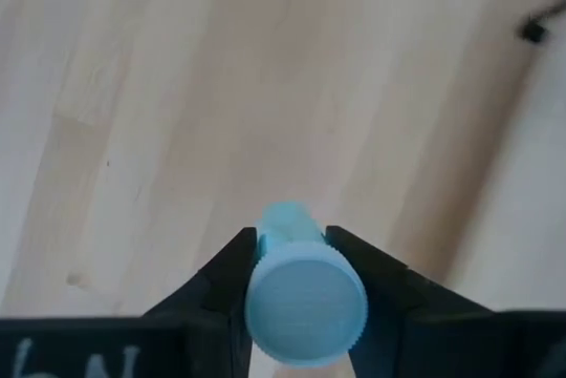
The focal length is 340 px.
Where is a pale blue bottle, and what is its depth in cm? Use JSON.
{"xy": [305, 299], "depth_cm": 7.0}
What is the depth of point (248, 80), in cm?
25.8
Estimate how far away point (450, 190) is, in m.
0.259
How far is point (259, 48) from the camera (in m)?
0.255
